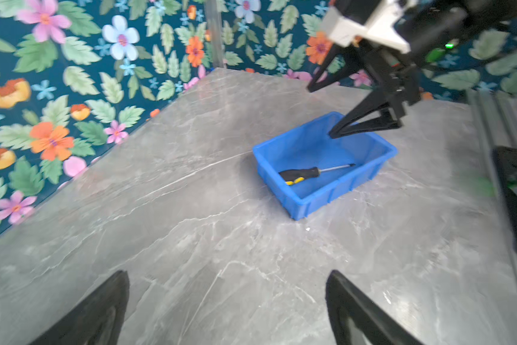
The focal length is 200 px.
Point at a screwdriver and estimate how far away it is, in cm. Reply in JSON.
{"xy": [292, 176], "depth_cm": 35.9}
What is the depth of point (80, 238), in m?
0.348
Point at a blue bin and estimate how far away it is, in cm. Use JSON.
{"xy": [302, 148], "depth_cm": 42.2}
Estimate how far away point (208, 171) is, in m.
0.418
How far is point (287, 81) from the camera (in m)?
0.621
